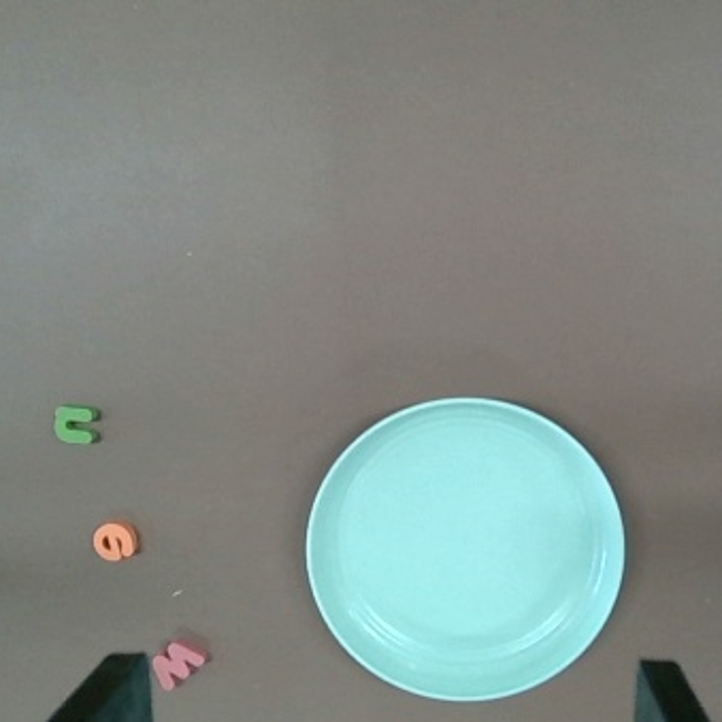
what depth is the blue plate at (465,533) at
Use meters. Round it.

That's 0.53 meters.

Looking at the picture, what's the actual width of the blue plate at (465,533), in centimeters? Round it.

I'd say 20 centimeters.

